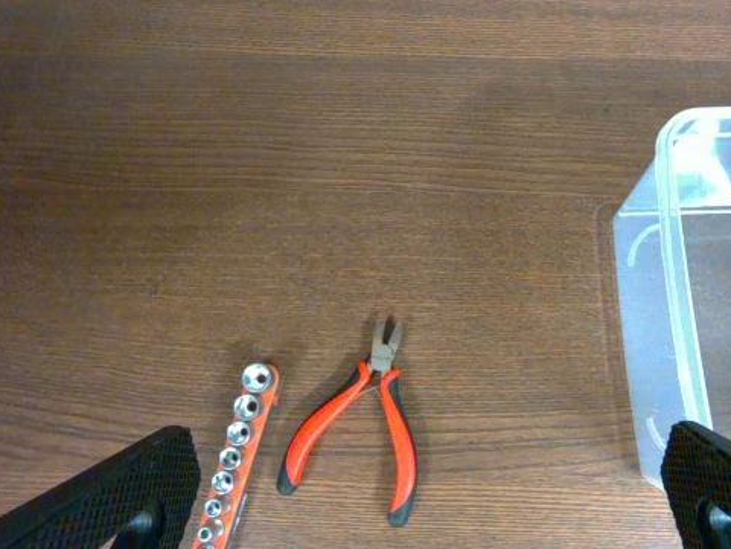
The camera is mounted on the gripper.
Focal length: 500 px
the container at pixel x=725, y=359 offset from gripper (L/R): right by 17.3 cm
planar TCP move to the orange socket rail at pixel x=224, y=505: left by 11.1 cm and down by 15.2 cm
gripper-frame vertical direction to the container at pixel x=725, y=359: down
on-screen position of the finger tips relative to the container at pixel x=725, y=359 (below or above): below
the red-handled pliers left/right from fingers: left by 3.2 cm
